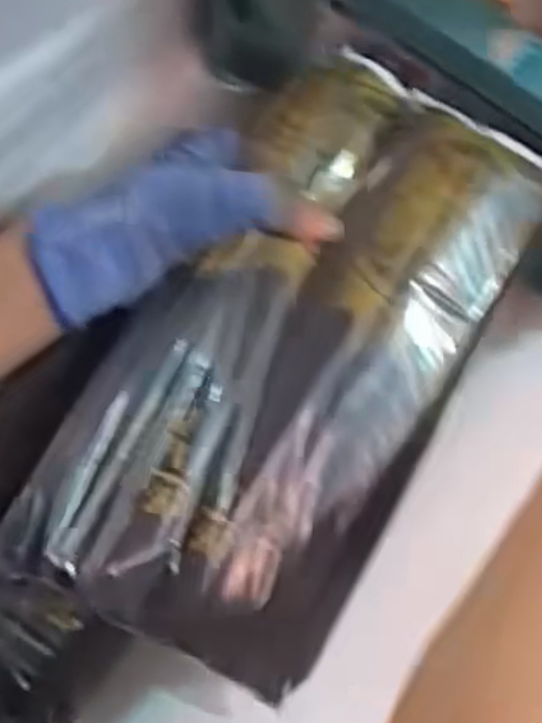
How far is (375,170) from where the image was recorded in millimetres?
436

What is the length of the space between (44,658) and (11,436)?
0.344 ft

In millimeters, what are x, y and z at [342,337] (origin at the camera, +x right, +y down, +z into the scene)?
(31, -10, 414)

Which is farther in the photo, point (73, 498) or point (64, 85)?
point (64, 85)

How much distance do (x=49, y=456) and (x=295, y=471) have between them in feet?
0.345

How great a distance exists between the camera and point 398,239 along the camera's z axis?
0.423 m

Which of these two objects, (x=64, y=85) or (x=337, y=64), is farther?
(x=64, y=85)

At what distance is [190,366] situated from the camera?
0.412m

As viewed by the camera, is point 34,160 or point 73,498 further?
point 34,160

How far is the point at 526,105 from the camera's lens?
441 millimetres

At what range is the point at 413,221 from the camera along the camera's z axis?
424mm

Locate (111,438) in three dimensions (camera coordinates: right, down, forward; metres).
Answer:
(-0.068, 0.033, 0.409)

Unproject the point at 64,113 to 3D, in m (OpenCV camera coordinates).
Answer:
(-0.109, -0.131, 0.526)

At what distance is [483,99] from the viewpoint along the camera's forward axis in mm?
457

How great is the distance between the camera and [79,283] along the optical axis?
432mm

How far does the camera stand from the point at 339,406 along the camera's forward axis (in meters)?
0.413

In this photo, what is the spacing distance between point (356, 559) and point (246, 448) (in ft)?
0.239

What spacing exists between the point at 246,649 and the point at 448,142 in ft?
0.804

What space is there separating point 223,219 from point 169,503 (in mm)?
124

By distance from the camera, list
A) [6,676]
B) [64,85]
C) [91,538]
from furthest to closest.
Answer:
[64,85] → [6,676] → [91,538]

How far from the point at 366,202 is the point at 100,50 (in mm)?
183

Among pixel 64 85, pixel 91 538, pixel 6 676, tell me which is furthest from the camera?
pixel 64 85

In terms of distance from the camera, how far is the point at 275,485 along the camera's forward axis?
1.327ft
